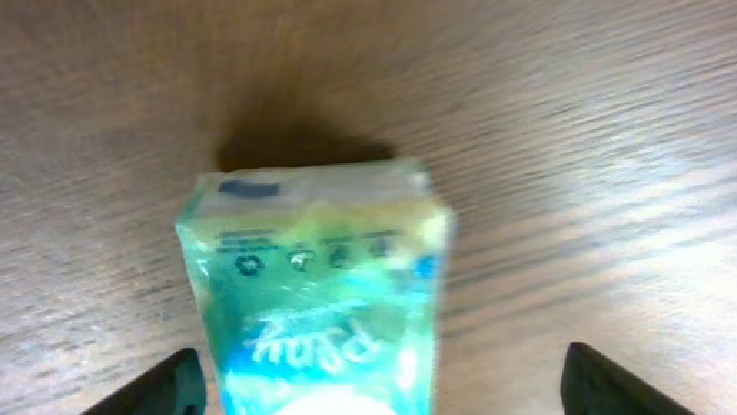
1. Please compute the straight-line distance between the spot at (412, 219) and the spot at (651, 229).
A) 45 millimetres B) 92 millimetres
B
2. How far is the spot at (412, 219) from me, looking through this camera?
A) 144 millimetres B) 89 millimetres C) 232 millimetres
B
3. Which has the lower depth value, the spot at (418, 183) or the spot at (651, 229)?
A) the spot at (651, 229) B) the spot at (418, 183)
B
